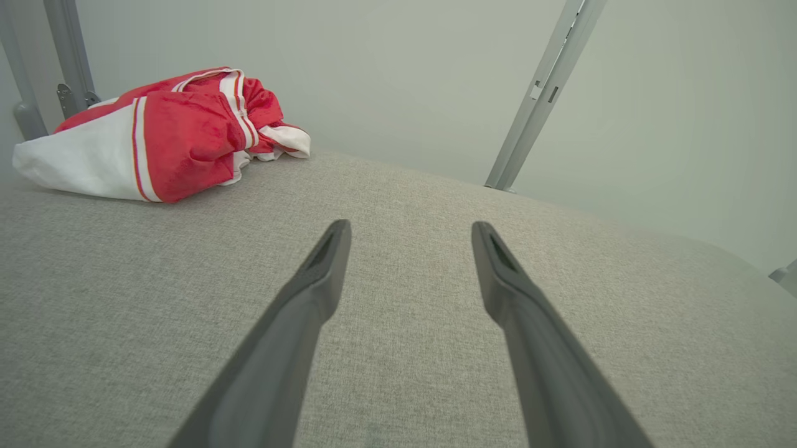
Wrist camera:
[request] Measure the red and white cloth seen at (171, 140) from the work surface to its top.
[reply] 8.5 cm
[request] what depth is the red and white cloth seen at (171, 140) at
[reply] 23.6 cm
